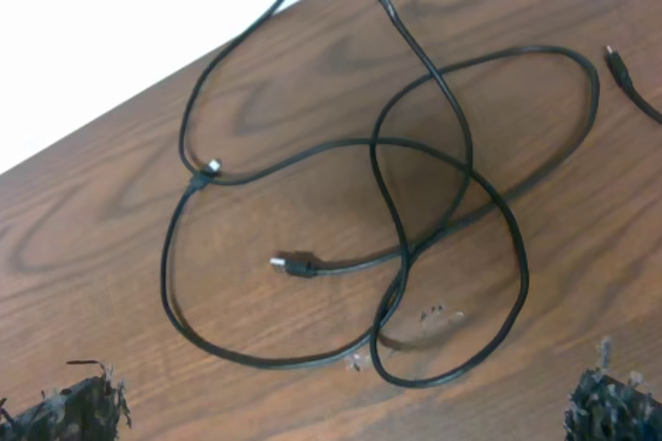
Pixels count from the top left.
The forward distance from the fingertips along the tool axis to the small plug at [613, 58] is 10.3 inches.
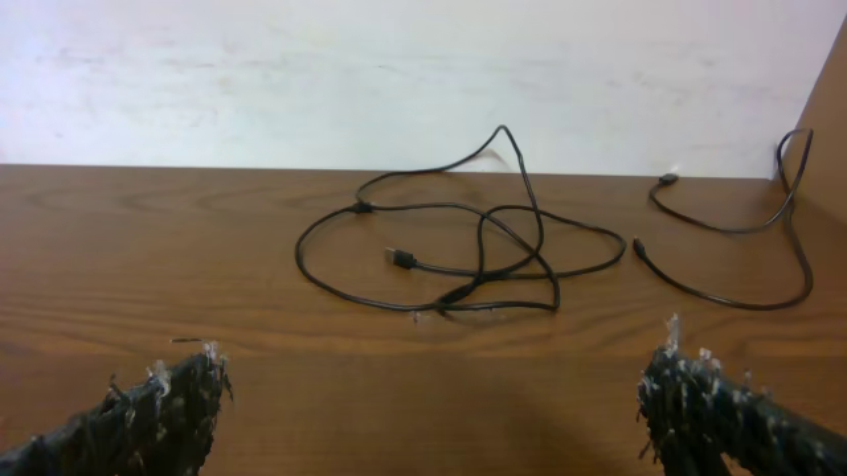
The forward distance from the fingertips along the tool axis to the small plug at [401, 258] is 11.8 inches.
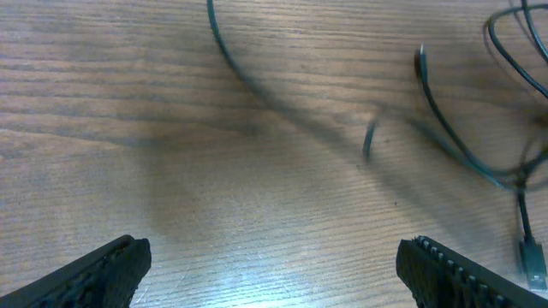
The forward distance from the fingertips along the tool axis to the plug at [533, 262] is 4.3 inches.
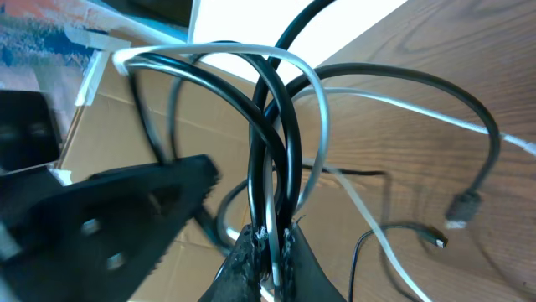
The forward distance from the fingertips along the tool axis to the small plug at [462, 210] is 6.4 inches.
